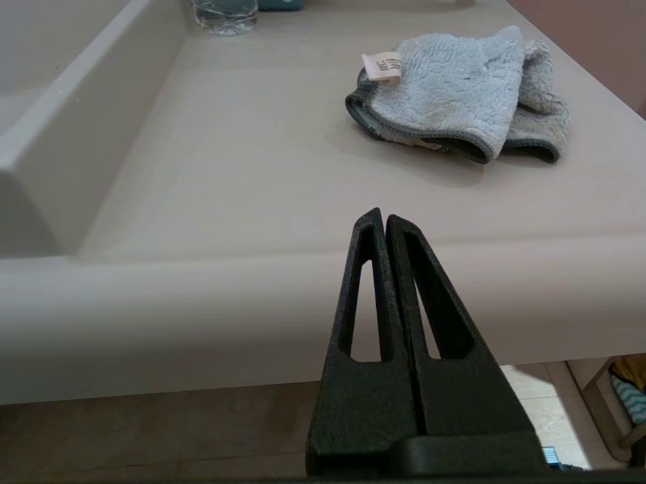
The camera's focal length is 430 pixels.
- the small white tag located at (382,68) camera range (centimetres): 26.6
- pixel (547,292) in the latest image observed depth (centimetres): 20.5
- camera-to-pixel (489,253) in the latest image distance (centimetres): 21.1
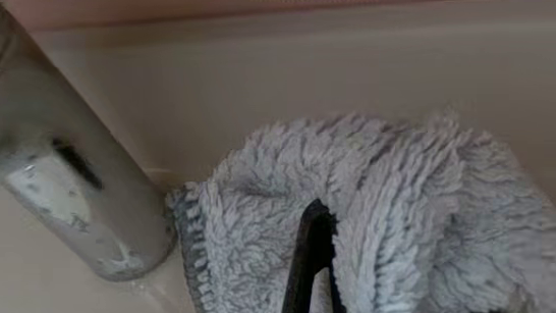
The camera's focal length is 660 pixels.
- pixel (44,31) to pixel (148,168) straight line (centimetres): 6.9
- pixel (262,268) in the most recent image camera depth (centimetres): 12.9
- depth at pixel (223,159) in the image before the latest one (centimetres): 28.8
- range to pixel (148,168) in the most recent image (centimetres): 29.5
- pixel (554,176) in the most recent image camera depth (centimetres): 23.9
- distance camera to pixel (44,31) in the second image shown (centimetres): 27.7
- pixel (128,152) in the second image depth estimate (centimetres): 29.1
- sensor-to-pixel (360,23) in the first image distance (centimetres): 46.6
